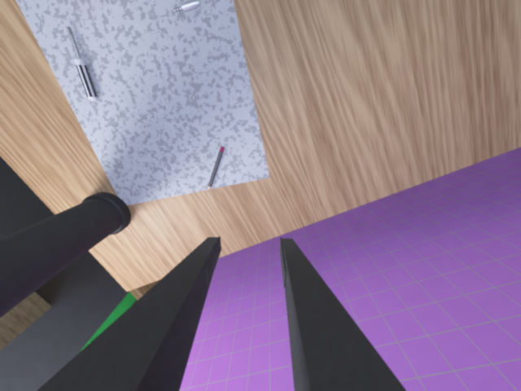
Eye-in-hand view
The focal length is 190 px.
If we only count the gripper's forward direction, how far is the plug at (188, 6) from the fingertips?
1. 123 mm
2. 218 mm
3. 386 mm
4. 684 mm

2

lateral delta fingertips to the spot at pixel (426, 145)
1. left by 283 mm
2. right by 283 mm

2

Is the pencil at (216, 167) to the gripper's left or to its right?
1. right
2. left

2

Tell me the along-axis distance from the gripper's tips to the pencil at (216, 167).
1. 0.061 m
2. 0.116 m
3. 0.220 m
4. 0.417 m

3

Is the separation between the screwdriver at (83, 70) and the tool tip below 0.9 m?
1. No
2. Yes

2

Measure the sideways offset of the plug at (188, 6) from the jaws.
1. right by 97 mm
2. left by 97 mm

2

